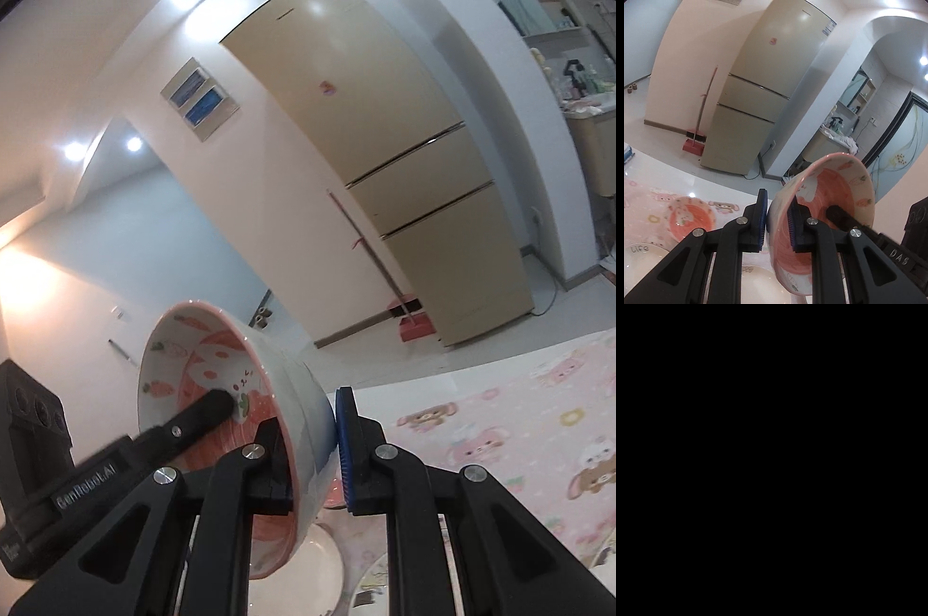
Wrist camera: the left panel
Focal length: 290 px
Query: At what distance from the camera does the cartoon tablecloth @ <555, 403> appear?
Result: 26cm or so.
Query: I need to know which is nearer the camera, the surface at <203, 127> or the surface at <130, 164>.
Result: Should be the surface at <203, 127>.
Query: I need to know: is the surface at <136, 170> nearer the camera than the surface at <270, 155> is?
Result: No.
Query: As seen in the photo, which lies farther from the camera: the surface at <125, 271> or the surface at <405, 238>?
Result: The surface at <125, 271>, it's more distant.
Query: Find the distance between the surface at <167, 472> and the camera.
Result: 6cm from the camera.
